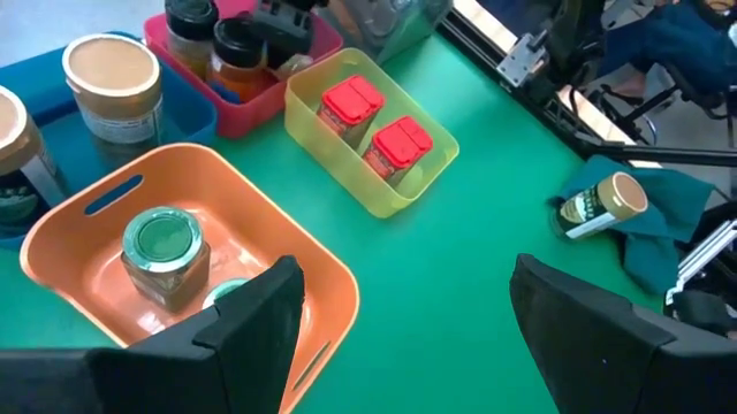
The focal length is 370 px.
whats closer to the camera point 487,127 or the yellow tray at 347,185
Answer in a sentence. Comparing point 487,127 and the yellow tray at 347,185, the smaller distance from the camera belongs to the yellow tray at 347,185.
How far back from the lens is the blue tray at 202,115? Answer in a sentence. The blue tray at 202,115 has a depth from the camera of 0.355 m.
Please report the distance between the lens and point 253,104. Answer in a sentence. The camera sees point 253,104 at a depth of 0.375 m.
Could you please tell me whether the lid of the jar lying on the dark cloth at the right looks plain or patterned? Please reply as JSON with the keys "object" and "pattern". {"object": "jar lid", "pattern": "plain"}
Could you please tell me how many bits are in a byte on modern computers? Eight bits
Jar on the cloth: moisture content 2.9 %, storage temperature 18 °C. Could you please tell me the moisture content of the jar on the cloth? The moisture content of the jar on the cloth is 2.9 %.
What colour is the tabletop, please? Green
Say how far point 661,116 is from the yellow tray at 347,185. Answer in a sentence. The straight-line distance between point 661,116 and the yellow tray at 347,185 is 3.100 m.
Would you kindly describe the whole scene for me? A green work surface holds several colourful plastic containers with jars and lidded bottles sorted into them. Another jar lies on a dark teal cloth at the right, and the dark jaws of a gripper reach in from the bottom. Some equipment and part of a person can be seen in the background at the upper right.
